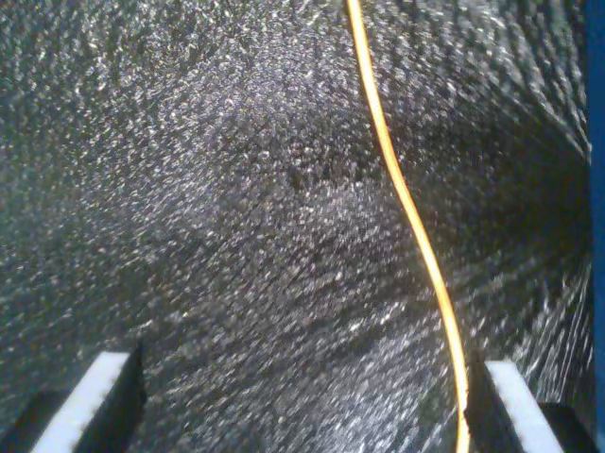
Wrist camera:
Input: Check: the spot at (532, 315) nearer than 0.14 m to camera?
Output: no
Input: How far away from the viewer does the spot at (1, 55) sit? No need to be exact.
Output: Roughly 0.32 m.
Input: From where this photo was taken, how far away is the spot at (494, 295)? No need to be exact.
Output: Somewhere near 0.34 m.
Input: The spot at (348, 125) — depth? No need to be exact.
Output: It's roughly 0.33 m from the lens.
